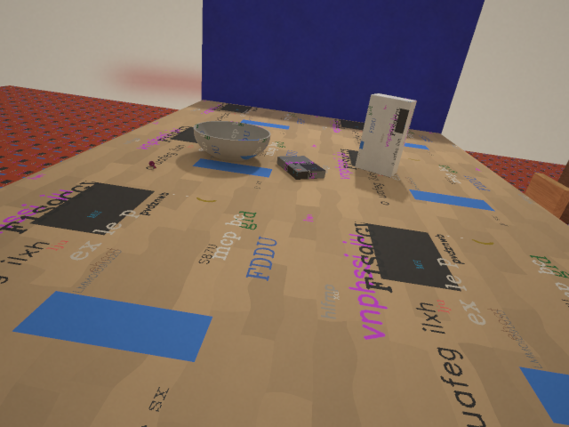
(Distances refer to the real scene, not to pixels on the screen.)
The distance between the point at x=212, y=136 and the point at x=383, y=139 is 10 inches.
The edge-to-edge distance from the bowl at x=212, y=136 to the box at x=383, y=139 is 6 inches.
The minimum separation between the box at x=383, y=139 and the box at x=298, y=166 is 3 inches.
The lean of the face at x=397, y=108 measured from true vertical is 0 degrees.
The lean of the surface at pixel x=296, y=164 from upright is 89 degrees.
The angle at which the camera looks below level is 26 degrees.
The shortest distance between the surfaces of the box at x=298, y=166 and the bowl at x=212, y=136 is 1 inch.
